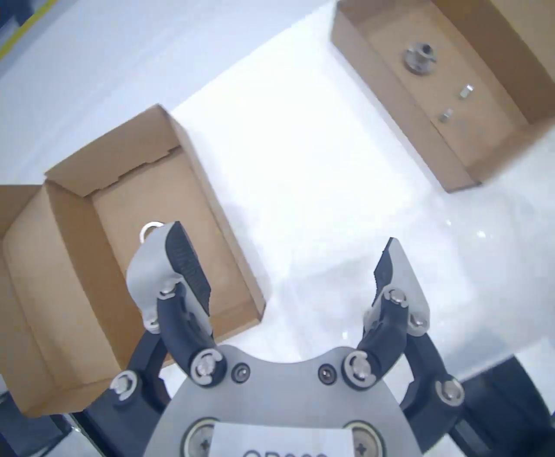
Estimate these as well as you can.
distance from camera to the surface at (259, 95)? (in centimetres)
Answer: 32.6 centimetres.
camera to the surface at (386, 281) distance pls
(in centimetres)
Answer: 9.7 centimetres.
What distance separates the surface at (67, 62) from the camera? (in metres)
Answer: 0.669 metres.
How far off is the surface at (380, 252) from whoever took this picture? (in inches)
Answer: 12.5 inches.
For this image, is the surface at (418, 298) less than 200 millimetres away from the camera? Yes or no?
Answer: Yes.
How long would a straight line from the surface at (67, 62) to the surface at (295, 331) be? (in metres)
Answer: 1.154 metres.
